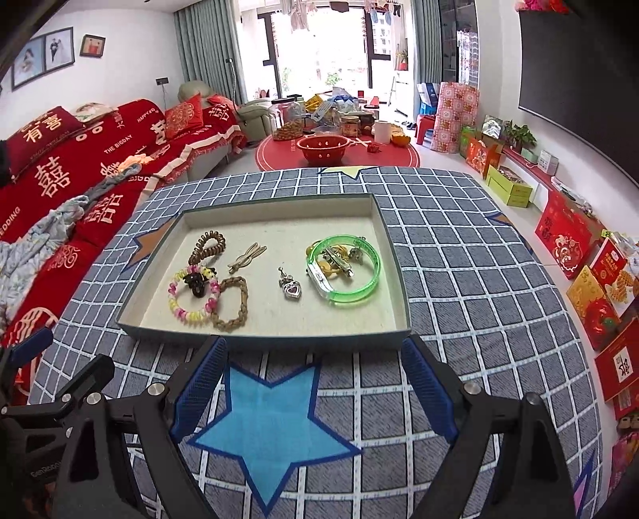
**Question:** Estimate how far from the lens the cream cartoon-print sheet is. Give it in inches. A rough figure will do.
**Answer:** not visible

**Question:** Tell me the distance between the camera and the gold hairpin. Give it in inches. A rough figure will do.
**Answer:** 11in

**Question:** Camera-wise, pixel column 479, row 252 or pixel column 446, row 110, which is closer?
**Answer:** pixel column 479, row 252

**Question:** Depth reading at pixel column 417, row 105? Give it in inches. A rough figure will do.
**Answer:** 97in

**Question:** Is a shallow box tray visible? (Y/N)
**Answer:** Y

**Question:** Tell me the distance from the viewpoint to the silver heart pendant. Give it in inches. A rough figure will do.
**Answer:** 10in

